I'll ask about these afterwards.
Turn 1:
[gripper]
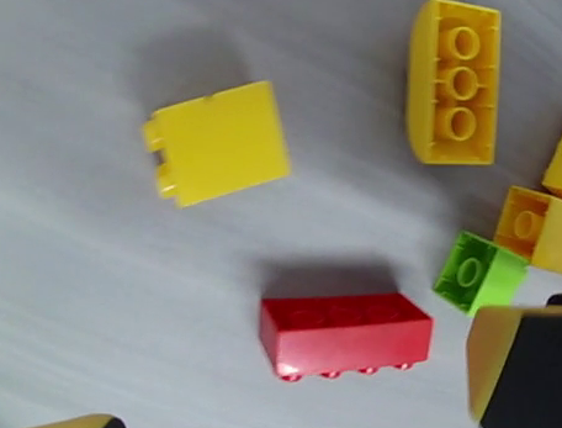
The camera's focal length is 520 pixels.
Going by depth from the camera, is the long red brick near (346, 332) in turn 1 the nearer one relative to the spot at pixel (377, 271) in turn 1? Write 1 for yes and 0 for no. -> 1
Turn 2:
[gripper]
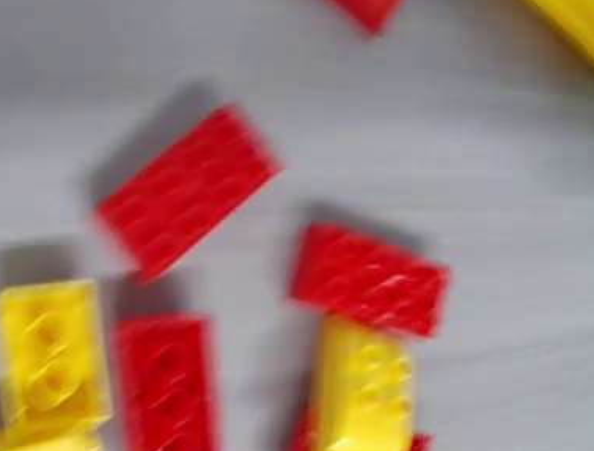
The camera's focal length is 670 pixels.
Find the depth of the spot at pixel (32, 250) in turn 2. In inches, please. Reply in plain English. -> I'd estimate 8.7 inches.
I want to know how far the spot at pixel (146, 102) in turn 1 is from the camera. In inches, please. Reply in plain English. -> The spot at pixel (146, 102) in turn 1 sits about 7.2 inches away.
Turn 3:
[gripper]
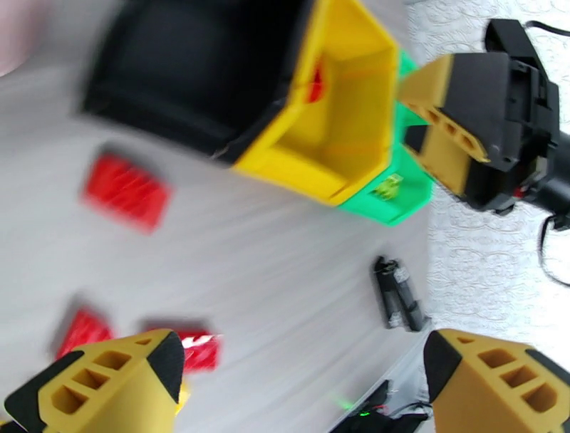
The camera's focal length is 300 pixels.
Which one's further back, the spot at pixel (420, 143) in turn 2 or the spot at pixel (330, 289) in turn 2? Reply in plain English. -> The spot at pixel (420, 143) in turn 2 sits farther back.
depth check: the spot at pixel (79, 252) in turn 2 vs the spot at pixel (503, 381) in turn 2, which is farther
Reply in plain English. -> The spot at pixel (503, 381) in turn 2 is further.
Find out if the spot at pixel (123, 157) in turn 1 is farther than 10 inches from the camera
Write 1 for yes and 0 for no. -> 0
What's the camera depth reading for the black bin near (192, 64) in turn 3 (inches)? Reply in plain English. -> Depth: 7.9 inches.
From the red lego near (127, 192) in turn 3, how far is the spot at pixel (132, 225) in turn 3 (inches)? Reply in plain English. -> Just about 1.2 inches.
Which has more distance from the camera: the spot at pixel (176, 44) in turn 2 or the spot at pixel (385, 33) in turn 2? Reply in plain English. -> That's the spot at pixel (385, 33) in turn 2.
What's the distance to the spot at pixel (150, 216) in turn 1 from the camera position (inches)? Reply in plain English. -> That's 7.5 inches.
